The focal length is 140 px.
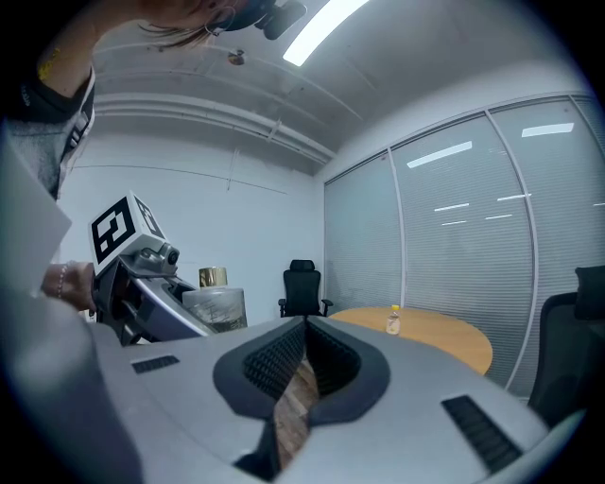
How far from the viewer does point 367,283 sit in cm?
143.7

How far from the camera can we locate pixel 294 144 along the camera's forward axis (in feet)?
5.785

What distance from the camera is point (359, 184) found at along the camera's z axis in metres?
1.609

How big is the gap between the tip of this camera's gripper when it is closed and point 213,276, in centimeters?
9.4

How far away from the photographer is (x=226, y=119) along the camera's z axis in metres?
1.246

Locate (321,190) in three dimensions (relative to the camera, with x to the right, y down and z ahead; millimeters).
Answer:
(281, -842, 2179)

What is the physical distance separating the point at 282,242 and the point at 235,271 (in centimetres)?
72.3

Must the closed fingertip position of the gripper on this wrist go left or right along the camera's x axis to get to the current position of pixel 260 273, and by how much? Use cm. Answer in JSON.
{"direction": "left", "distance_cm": 55.7}

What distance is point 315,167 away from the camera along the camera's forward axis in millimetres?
2367

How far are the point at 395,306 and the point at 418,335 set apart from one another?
228 millimetres

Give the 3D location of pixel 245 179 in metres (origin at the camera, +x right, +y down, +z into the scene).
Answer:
(-0.802, -0.879, 1.776)

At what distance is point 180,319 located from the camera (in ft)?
0.269

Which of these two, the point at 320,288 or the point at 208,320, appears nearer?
the point at 208,320

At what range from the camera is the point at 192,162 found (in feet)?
4.676

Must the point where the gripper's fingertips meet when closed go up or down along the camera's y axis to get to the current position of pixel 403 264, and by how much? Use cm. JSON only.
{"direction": "down", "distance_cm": 13.2}

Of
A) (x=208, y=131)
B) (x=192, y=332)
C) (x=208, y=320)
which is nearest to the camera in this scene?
(x=192, y=332)

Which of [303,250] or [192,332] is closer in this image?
[192,332]

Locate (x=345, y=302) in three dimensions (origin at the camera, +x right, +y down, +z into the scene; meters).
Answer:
(0.506, 0.729, 1.644)

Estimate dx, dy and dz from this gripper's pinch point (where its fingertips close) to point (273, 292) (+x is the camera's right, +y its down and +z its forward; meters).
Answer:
(-0.402, 0.606, 1.737)

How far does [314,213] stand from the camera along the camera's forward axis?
228.9 centimetres

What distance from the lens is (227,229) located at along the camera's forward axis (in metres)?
1.627

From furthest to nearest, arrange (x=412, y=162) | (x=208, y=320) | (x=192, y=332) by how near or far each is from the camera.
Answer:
(x=412, y=162) > (x=208, y=320) > (x=192, y=332)

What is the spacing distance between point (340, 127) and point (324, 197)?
1.215m

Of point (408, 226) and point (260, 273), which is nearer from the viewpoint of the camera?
point (408, 226)

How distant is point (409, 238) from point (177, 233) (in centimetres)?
240.7

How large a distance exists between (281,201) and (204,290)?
2.027 metres

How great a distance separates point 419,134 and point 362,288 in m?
1.723
